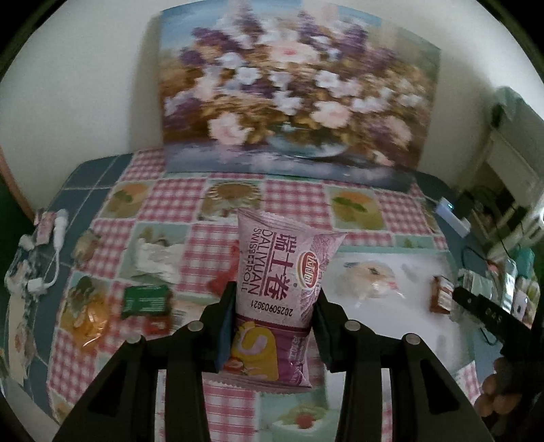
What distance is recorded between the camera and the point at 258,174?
1.432 ft

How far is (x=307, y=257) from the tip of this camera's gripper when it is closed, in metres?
0.04

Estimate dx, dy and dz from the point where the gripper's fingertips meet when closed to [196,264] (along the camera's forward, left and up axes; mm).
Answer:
(174, 114, -14)

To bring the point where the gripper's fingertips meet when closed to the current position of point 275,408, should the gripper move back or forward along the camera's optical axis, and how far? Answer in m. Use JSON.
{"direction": "forward", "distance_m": 0.058}

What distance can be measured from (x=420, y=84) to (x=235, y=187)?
1.545 feet

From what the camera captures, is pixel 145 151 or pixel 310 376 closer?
pixel 310 376

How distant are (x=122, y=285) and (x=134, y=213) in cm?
15.7

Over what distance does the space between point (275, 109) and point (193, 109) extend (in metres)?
0.16

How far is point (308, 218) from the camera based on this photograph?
37.1 cm

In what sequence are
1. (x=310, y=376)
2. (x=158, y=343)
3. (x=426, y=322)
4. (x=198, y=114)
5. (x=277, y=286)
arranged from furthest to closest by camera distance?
(x=198, y=114)
(x=426, y=322)
(x=310, y=376)
(x=277, y=286)
(x=158, y=343)

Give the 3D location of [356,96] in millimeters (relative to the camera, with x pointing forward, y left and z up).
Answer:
(317, -166, 267)

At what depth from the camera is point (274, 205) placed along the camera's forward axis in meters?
0.38

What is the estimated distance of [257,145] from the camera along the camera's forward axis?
39.6 cm

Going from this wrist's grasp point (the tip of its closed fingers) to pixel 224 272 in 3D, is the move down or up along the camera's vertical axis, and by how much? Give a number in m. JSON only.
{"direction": "down", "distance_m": 0.024}

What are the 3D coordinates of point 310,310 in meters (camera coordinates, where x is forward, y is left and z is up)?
(0.091, -0.019, -0.036)

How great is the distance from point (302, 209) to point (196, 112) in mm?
291

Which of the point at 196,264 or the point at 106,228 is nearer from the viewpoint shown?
the point at 196,264

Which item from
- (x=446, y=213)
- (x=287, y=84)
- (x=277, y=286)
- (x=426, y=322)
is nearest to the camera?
(x=277, y=286)

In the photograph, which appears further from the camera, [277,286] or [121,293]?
[121,293]

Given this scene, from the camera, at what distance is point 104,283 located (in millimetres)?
265

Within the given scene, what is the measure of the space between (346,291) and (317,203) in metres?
0.18

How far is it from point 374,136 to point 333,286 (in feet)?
1.04

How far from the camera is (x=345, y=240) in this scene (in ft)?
1.14

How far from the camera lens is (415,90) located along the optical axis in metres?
0.28

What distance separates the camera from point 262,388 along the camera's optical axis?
8.7 cm

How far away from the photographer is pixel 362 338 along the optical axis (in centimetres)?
6.7

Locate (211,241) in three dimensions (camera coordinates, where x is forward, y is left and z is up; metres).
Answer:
(0.331, 0.096, -0.013)
